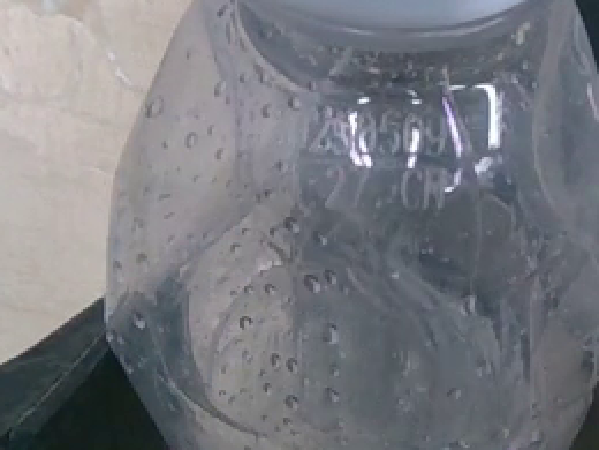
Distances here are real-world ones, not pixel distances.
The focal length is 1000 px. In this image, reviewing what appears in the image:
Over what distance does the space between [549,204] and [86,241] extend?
0.26 m

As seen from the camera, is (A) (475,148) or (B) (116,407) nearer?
(A) (475,148)

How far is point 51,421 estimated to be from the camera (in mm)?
97

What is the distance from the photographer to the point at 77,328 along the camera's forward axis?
12.5 centimetres

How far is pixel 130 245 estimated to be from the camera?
0.10 m

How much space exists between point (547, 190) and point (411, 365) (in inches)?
0.83

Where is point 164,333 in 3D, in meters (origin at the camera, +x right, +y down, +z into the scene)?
(-0.013, 0.010, 0.102)

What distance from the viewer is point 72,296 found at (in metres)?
0.33

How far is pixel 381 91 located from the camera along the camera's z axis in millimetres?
82

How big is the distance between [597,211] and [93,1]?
28.8 centimetres

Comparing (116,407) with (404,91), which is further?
(116,407)

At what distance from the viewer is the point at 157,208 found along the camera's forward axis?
0.10 metres

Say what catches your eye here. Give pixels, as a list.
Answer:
- clear bottle [372,248]

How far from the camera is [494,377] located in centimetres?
9.8

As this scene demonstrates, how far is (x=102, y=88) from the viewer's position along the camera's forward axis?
1.140ft

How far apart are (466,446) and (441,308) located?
0.057 ft

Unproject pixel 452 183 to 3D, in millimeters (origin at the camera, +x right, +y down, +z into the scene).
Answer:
(14, -4, 87)
